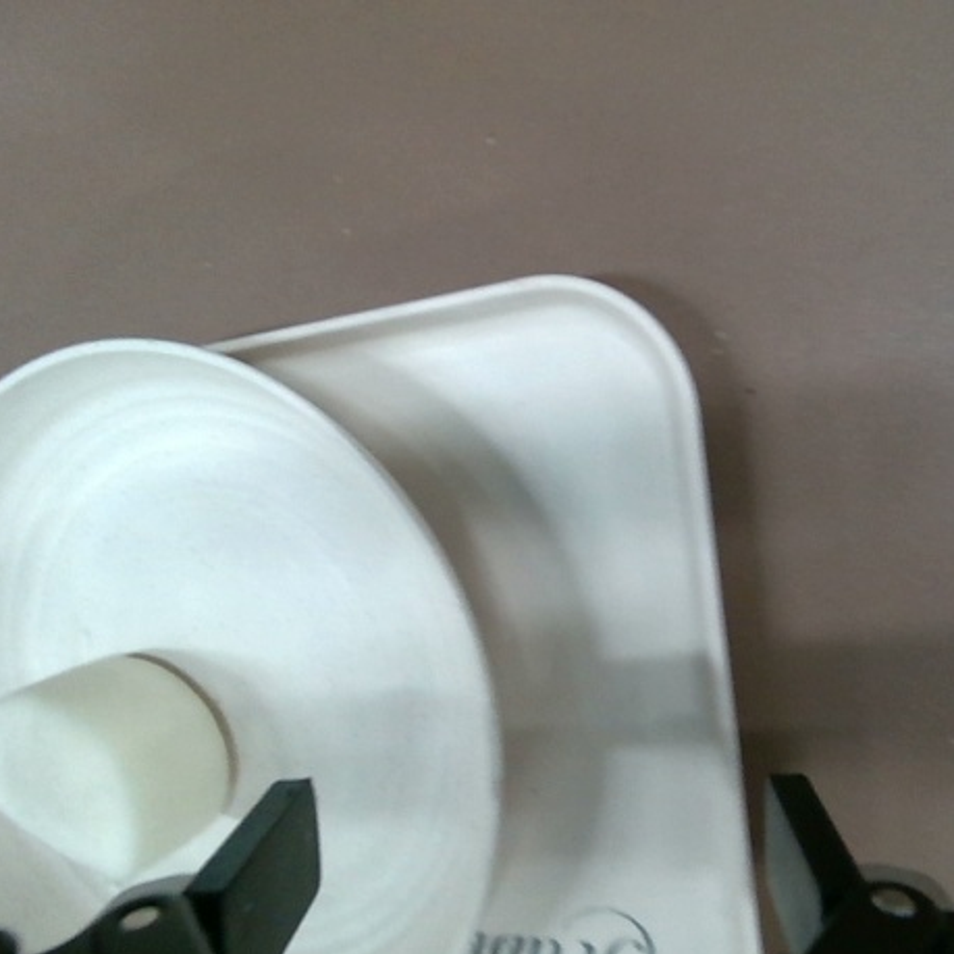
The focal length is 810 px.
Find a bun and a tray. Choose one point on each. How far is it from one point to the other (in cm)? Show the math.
Bun: at (92, 759), depth ≈ 19.5 cm
Tray: at (614, 458), depth ≈ 17.9 cm
Gap in the image plane ≈ 14.7 cm
Depth gap = 19.5 − 17.9 = 1.6 cm
Straight-line distance = √(gap in the image plane² + depth gap²) = √(14.7² + 1.6²) = 14.8 cm
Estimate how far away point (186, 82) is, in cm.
21.3
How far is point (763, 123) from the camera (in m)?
0.17
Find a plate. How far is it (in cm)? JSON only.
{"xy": [237, 522], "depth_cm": 21.7}
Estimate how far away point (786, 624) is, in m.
0.18
